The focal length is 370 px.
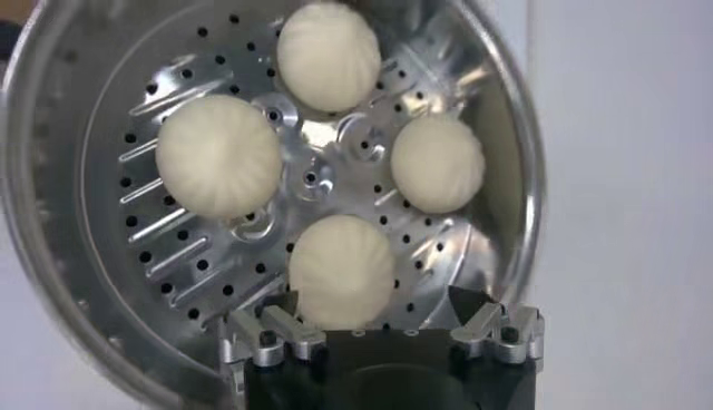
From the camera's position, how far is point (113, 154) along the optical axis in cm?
22.7

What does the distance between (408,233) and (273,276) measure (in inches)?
4.25

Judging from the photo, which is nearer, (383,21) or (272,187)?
(272,187)

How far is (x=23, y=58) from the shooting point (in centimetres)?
15.8

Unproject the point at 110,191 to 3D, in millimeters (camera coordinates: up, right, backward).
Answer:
(13, -153, -225)

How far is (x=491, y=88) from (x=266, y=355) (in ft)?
0.729

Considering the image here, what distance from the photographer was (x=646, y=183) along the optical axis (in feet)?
1.301

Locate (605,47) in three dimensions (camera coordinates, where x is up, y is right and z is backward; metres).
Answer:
(0.204, 0.305, -0.450)

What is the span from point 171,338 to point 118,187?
0.098 metres

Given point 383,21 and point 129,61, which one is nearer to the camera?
point 129,61

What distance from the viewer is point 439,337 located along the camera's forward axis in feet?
0.534

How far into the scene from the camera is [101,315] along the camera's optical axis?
180mm

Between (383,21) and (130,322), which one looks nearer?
(130,322)

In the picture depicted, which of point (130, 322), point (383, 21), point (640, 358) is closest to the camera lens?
point (130, 322)

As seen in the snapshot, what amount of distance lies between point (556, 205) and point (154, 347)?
460mm

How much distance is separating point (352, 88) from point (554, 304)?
1.174 ft

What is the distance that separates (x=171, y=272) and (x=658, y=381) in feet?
1.525

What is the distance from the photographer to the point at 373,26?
283 millimetres

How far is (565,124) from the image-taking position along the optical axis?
485 mm

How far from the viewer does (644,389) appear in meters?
0.371

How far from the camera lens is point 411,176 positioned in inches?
10.17

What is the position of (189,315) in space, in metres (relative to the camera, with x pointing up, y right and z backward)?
(-0.066, -0.108, -0.233)

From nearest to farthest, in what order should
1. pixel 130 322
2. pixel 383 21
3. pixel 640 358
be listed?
pixel 130 322
pixel 383 21
pixel 640 358
